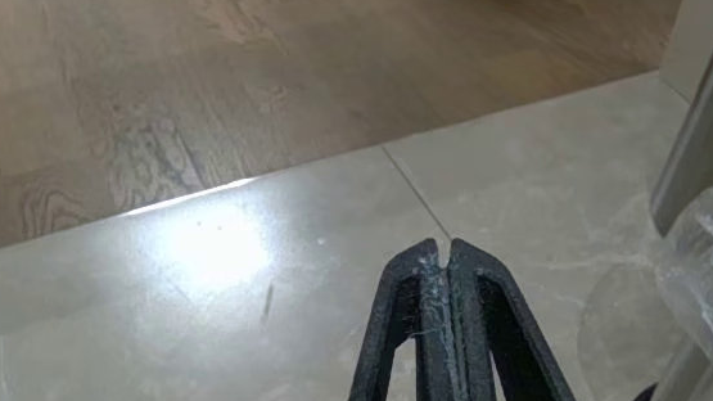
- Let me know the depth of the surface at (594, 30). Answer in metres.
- 1.57 metres.
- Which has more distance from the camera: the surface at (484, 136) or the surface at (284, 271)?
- The surface at (484, 136).
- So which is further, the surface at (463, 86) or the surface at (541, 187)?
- The surface at (463, 86).
